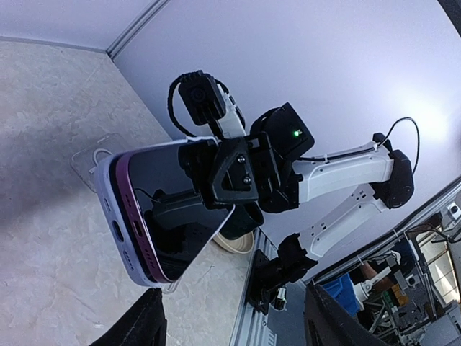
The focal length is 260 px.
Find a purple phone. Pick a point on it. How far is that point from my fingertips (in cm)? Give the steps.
Where the fingertips would meet: at (234, 299), depth ≈ 9.4 cm
Purple phone: at (173, 226), depth ≈ 13.6 cm
Forward = object depth − fingertip depth = 13.6 − 9.4 = 4.2 cm
Right of the fingertips ≈ -3.3 cm
Down from the fingertips ≈ -2.1 cm
Distance = √(forward² + right² + down²) = √(4.2² + (-3.3)² + (-2.1)²) = 5.7 cm
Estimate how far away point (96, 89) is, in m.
0.502
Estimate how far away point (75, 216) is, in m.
0.293
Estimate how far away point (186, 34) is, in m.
0.665
